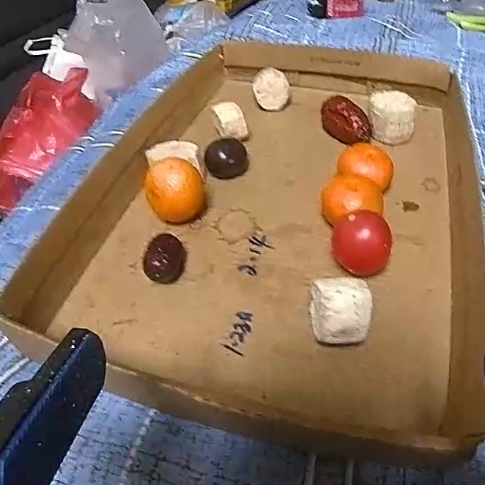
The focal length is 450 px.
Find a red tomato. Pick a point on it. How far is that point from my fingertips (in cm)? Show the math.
Where the fingertips would meet: at (294, 316), depth ≈ 13.1 cm
Red tomato: at (360, 239), depth ≈ 21.2 cm
Forward = object depth - fingertip depth = 21.2 - 13.1 = 8.1 cm
Right of the fingertips ≈ 3.1 cm
Down from the fingertips ≈ -1.6 cm
Straight-line distance = √(forward² + right² + down²) = √(8.1² + 3.1² + (-1.6)²) = 8.8 cm
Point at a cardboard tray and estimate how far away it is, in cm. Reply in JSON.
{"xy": [405, 395], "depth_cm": 17.8}
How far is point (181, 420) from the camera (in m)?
0.166
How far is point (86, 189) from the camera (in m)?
0.230
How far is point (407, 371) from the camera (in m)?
0.187
